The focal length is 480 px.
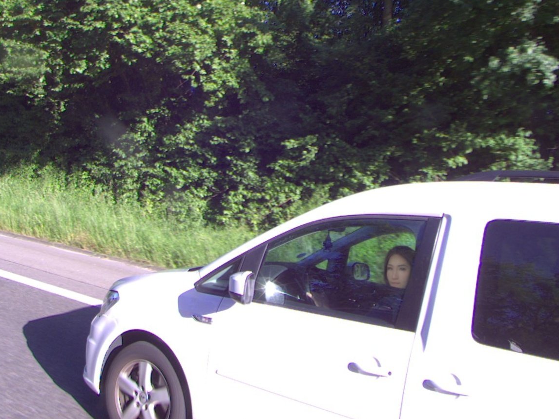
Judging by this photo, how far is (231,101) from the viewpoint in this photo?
1508 centimetres

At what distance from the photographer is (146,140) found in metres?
15.2

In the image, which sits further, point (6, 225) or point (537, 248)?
point (6, 225)

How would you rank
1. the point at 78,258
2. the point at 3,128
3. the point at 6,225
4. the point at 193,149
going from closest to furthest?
the point at 78,258, the point at 6,225, the point at 193,149, the point at 3,128

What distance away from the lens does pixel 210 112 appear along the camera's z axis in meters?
13.5

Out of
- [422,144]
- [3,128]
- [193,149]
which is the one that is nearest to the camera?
[422,144]

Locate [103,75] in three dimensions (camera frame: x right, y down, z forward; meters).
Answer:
(-5.44, -3.98, 14.36)

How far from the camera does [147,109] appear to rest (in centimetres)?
1571

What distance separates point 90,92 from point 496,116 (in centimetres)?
1281

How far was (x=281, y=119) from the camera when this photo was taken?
13.6 meters

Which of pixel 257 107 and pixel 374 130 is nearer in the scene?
pixel 374 130

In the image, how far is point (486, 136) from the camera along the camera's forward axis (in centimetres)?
1048

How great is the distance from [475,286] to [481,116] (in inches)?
367

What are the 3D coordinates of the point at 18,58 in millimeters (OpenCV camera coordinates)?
(-7593, -4237, 13267)

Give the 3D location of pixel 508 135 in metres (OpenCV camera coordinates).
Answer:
(4.82, -1.53, 10.76)

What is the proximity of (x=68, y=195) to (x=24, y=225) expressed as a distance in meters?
3.03

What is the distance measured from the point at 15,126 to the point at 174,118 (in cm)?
704

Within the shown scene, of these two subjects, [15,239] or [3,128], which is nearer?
[15,239]

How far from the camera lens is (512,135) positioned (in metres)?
11.0

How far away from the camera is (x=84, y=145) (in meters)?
15.9

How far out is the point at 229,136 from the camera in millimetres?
12644

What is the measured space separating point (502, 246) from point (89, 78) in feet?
52.2

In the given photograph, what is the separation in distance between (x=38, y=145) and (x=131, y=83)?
503 cm
